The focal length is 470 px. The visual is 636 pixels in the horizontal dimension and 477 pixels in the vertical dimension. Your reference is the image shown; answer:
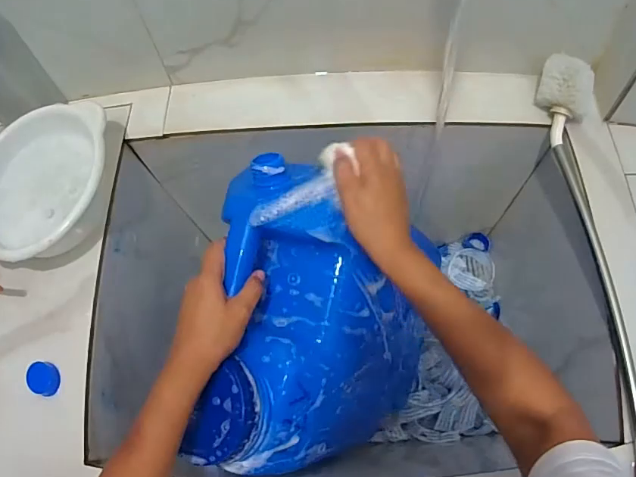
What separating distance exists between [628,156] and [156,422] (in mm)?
634

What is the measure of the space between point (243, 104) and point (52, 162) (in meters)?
0.256

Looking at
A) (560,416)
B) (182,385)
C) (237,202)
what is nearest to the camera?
(560,416)

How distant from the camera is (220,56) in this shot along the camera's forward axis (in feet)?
1.862

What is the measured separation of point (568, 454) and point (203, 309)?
0.313 metres

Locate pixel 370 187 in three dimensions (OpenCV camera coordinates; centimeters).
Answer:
(4.8, -4.6, 42.1)

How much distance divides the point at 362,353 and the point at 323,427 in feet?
0.295

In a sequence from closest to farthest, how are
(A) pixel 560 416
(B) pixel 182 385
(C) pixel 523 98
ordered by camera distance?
1. (A) pixel 560 416
2. (B) pixel 182 385
3. (C) pixel 523 98

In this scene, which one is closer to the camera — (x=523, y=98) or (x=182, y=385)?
(x=182, y=385)

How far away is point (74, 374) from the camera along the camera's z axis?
463mm

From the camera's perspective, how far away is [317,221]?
1.428 ft

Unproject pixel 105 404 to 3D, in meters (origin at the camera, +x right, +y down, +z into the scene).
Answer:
(-0.253, 0.199, 0.492)

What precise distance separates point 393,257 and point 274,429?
19.7 cm

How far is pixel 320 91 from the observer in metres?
0.582

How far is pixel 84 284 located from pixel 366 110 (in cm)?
40.5

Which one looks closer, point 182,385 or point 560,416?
point 560,416

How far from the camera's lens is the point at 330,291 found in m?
0.463

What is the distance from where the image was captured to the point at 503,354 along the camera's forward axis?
0.349m

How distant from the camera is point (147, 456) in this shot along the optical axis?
12.50 inches

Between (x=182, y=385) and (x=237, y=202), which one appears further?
(x=237, y=202)

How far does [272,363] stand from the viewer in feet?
1.410

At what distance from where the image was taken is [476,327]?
14.42 inches

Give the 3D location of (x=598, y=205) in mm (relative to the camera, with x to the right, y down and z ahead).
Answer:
(345, -39, 498)
